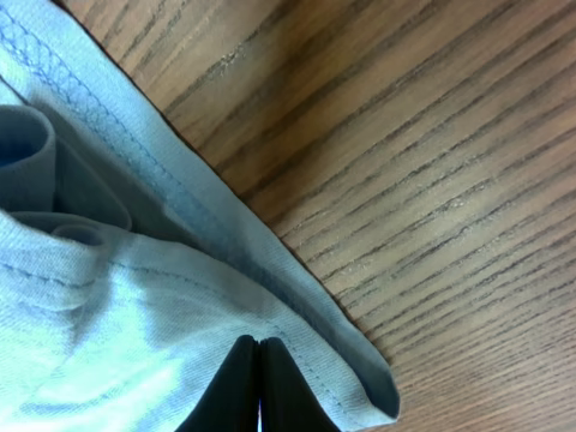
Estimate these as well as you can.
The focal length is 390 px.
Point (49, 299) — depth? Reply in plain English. I'd say 6.9 centimetres.
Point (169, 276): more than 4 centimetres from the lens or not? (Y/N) Y
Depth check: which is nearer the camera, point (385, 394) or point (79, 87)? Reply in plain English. Pretty sure it's point (79, 87).
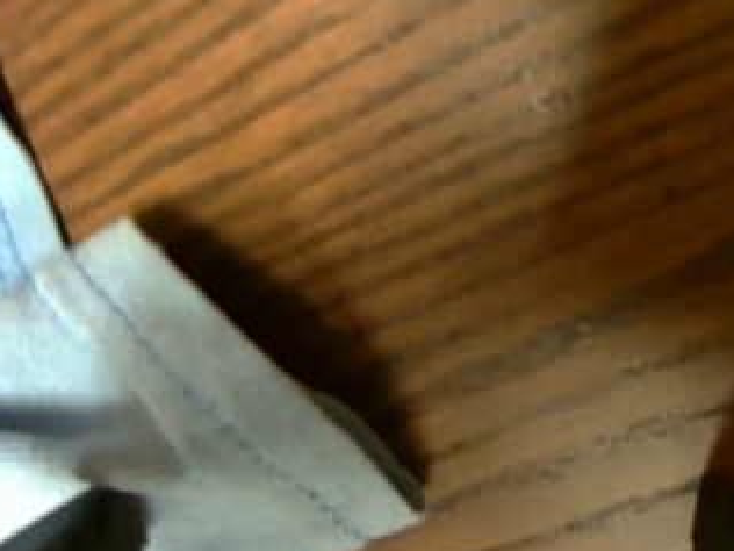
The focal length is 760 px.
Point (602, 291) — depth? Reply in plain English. I'd say 8.7 centimetres.
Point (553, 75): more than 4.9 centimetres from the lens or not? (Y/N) Y
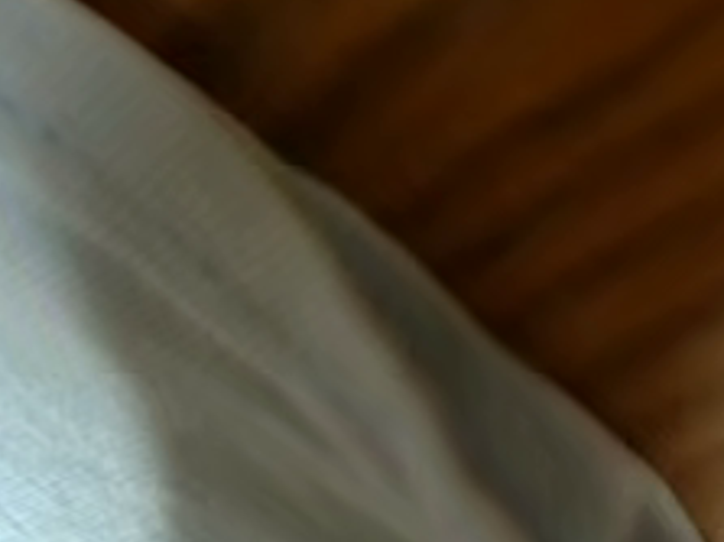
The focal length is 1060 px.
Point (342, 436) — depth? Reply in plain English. I'd say 8.6 centimetres.
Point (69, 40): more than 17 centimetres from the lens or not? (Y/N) N
